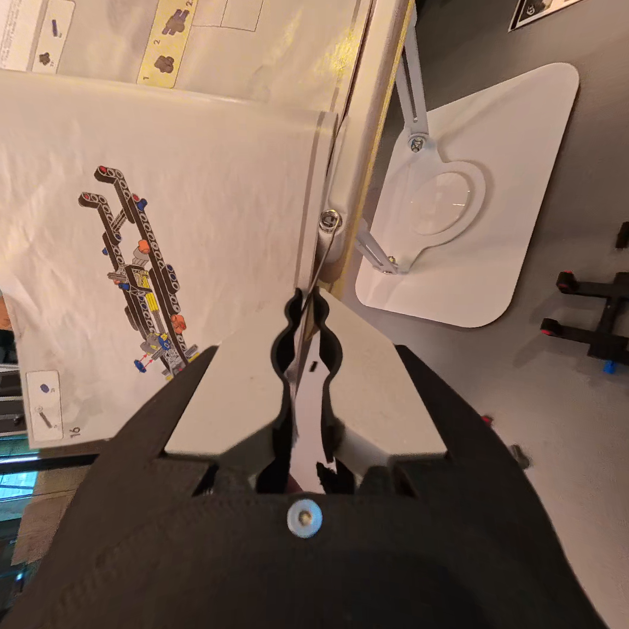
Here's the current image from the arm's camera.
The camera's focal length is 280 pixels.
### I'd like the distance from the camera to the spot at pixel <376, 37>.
0.141 meters

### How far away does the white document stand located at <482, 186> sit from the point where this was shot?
0.262 meters

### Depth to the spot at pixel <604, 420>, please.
0.183 meters

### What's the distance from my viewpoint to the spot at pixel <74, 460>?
1.276 meters

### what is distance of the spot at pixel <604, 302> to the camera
0.195 meters

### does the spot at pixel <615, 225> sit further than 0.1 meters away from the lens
yes

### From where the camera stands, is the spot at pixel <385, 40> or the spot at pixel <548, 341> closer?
the spot at pixel <385, 40>

